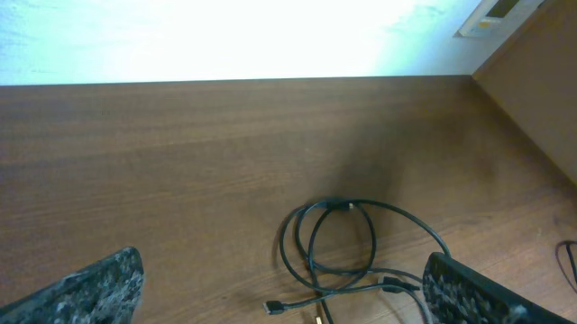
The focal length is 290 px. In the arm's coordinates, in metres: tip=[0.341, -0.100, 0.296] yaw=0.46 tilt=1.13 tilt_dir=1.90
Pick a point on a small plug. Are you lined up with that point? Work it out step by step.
Small plug: at (273, 306)
Going straight down, the gripper lands: below the picture
Error right in the picture ≈ 0.065 m
Error up in the picture ≈ 0.048 m
Picture right, in the arm's axes = (cos(yaw), sin(yaw)) = (cos(0.46), sin(0.46)) = (0.896, 0.444)
Picture up, in the arm's axes = (-sin(yaw), cos(yaw)) = (-0.444, 0.896)
Move = error right × picture right + error up × picture up = 0.065 × (0.896, 0.444) + 0.048 × (-0.444, 0.896) = (0.037, 0.072) m
Goal = tip + move = (0.341, -0.100) + (0.037, 0.072) = (0.378, -0.028) m
Distance to move = √(0.037² + 0.072²) = 0.081 m
Lined up (within 0.02 m)? 0.081 ≥ 0.02, so no
